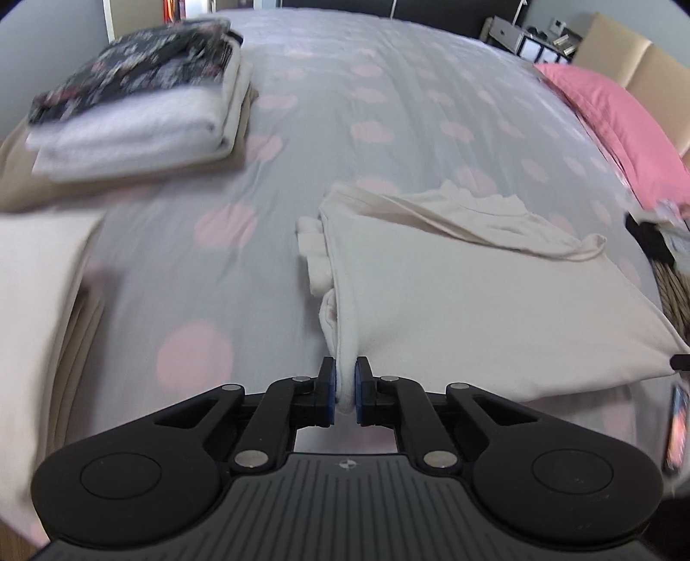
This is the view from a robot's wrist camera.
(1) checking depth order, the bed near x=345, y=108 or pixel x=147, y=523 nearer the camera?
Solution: pixel x=147, y=523
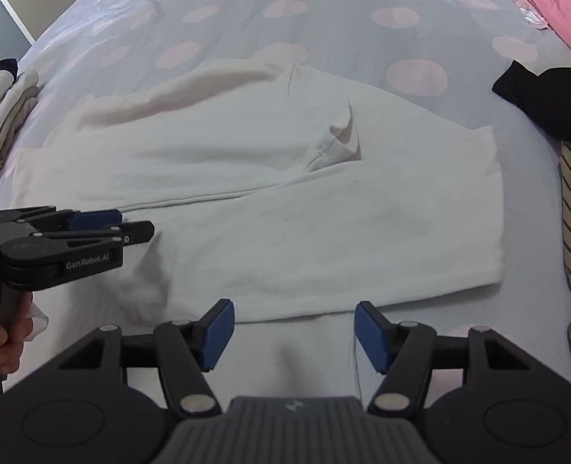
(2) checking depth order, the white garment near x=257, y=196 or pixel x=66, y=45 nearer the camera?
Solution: white garment near x=257, y=196
